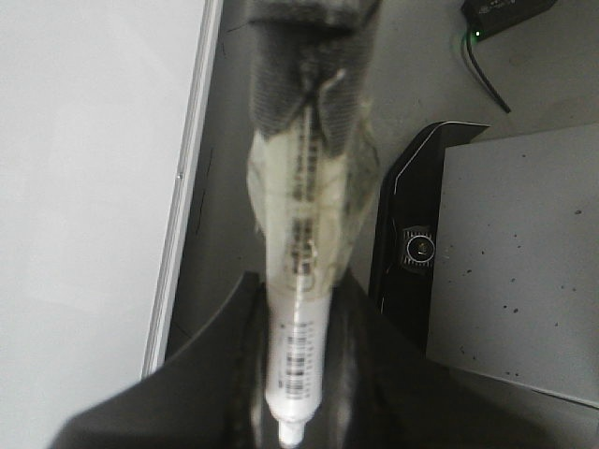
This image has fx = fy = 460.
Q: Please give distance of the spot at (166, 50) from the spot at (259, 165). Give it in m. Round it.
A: 0.30
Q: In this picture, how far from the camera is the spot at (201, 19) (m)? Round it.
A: 0.37
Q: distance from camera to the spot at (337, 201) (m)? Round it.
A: 0.09
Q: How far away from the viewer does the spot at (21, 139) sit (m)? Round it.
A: 0.27
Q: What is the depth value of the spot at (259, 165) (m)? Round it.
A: 0.09
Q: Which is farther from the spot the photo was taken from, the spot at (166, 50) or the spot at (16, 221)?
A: spot at (166, 50)
